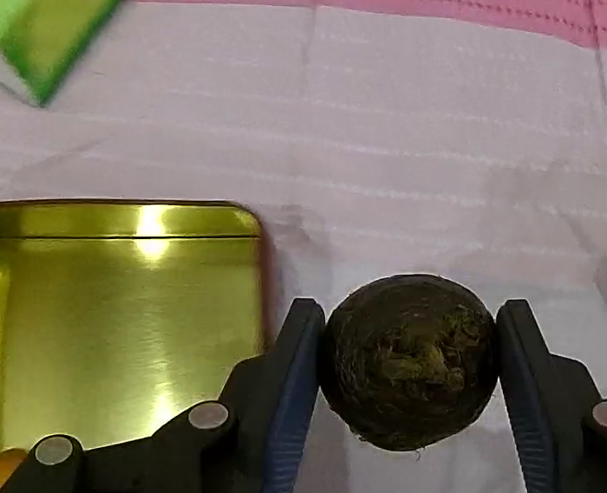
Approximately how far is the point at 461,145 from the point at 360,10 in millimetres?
93

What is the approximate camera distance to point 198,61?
0.853 feet

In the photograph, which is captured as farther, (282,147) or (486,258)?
(282,147)

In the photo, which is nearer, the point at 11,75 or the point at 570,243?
the point at 570,243

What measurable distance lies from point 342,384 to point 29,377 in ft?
0.571

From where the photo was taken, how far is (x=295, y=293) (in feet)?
0.732

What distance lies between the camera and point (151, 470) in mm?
73

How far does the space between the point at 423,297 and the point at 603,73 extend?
0.205 m

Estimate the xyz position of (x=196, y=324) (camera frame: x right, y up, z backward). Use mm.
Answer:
(-46, -33, -221)

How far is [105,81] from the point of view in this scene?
262 mm

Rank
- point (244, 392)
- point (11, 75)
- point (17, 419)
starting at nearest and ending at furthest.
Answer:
point (244, 392)
point (17, 419)
point (11, 75)

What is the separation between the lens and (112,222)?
20.7 centimetres

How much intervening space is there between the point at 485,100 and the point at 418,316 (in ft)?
0.542

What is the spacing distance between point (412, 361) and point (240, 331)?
12.2cm

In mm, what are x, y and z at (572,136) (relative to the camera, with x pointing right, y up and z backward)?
(129, 52, -230)

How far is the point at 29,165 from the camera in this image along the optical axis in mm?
253

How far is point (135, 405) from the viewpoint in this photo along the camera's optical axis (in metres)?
0.214

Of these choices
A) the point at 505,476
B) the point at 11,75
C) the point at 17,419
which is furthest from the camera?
the point at 11,75

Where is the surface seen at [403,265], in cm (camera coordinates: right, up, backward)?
(4.2, -0.8, -22.2)

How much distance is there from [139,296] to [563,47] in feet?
0.801

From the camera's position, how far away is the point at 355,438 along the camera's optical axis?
0.205 meters

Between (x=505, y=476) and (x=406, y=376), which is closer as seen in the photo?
(x=406, y=376)

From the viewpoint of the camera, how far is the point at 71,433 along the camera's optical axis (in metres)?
0.213
